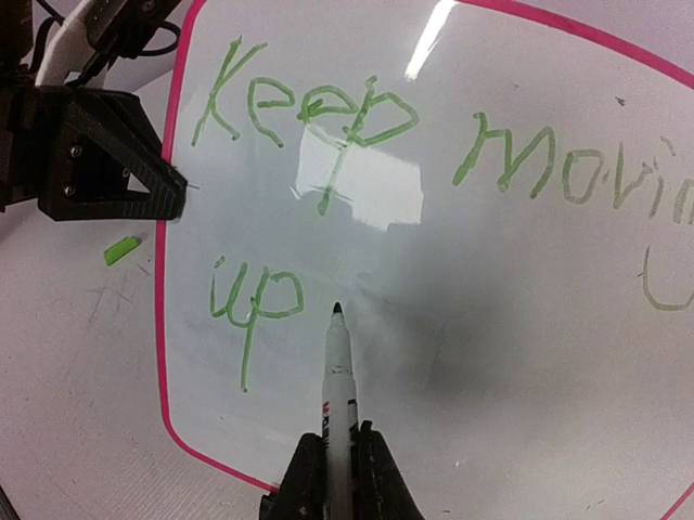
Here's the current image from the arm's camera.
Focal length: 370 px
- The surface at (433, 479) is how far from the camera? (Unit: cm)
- It's 17.1 centimetres away.
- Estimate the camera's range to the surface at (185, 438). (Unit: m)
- I'd say 0.214 metres.
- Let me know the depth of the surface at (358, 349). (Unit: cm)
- Around 16.0 centimetres.
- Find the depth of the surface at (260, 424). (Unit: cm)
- Around 19.0 centimetres.
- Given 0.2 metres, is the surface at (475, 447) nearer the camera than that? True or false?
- true
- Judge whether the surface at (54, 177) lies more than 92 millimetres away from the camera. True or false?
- true
